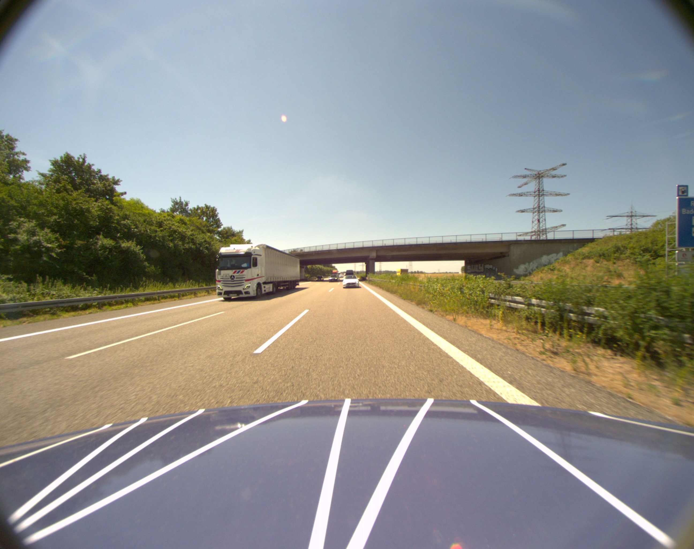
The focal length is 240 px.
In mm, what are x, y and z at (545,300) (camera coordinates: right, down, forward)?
(4332, 511, 5346)

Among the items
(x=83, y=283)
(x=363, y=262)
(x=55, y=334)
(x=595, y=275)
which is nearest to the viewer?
(x=55, y=334)

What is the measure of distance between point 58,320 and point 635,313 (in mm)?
18503

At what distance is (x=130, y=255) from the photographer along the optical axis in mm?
19184

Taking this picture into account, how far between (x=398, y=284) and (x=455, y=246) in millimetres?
28078

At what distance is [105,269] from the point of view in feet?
57.7

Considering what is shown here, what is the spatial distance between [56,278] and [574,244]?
55738 millimetres

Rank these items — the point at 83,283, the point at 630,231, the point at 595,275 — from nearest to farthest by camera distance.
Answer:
1. the point at 83,283
2. the point at 595,275
3. the point at 630,231

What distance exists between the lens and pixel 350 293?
20.6 m

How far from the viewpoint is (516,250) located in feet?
127

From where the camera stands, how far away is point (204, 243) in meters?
29.4

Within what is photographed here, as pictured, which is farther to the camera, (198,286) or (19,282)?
(198,286)

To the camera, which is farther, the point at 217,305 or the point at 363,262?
the point at 363,262

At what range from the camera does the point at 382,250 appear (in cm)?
5019

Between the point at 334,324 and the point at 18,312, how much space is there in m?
12.5

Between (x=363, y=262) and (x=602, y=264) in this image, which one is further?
(x=363, y=262)

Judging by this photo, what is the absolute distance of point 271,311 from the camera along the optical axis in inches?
451

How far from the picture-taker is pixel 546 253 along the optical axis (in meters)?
37.3

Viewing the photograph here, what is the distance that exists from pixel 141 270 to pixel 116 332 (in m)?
15.6

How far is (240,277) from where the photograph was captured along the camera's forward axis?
1625cm

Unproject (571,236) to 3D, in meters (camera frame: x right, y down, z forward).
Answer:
(32.95, -5.96, 35.97)

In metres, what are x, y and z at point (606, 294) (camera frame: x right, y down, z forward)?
(5.05, 0.34, 4.76)

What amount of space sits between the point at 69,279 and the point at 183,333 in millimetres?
13887
